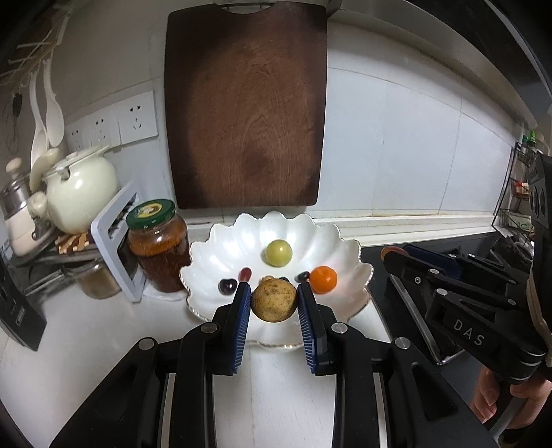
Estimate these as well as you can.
the spot at pixel <354, 294> observed depth (centimeters) = 28.6
farther item, the spot at pixel <319, 242> vs the spot at pixel <217, 105> = spot at pixel <319, 242>
range to the spot at pixel <243, 118> (centimeters) = 30.1
Euclidean distance the spot at pixel <319, 242> to the spot at pixel <379, 283> (centimeters) = 14.0
camera-to-spot at pixel <379, 283> distance (centimeters) = 34.8
the spot at pixel <324, 315> depth (from camera) (centimeters) = 9.0
distance from the spot at pixel <246, 264> to the spot at pixel <217, 105> (centimeters) = 28.0
